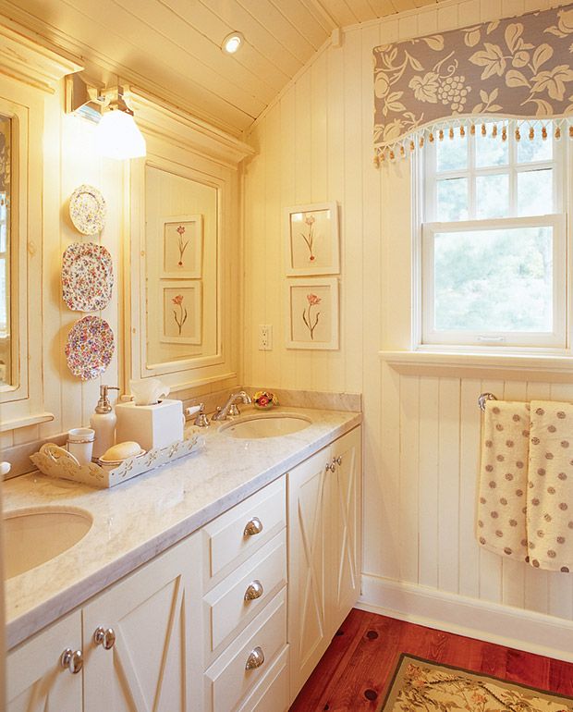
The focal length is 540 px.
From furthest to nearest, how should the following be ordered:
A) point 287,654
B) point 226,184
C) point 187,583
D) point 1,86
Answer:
point 226,184 > point 287,654 > point 1,86 > point 187,583

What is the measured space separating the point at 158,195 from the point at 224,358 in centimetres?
77

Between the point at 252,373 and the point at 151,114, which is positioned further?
the point at 252,373

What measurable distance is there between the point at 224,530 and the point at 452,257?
4.86ft

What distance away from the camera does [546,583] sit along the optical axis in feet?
6.70

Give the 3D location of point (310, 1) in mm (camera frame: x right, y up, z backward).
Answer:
(93, 1349, -2066)

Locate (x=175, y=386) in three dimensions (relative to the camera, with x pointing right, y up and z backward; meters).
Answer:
(-0.43, -0.12, -2.09)

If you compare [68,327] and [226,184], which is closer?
[68,327]

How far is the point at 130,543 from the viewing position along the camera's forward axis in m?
1.03

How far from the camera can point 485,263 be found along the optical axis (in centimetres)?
216

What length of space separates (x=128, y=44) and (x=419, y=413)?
1687mm

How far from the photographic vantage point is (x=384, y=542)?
233cm

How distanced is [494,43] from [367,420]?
1.51 meters

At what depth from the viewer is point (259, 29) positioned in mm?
2037

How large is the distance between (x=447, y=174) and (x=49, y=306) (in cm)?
161

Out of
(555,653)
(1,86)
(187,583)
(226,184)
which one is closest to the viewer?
(187,583)

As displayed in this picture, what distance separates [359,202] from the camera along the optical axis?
2283mm

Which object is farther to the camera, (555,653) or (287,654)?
(555,653)

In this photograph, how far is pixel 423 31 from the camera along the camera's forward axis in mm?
2141

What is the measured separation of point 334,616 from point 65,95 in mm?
1964

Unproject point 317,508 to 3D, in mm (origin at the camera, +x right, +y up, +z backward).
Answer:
(106, -522, -1863)

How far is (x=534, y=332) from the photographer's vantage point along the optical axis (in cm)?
207

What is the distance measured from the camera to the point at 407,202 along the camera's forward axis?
7.18ft
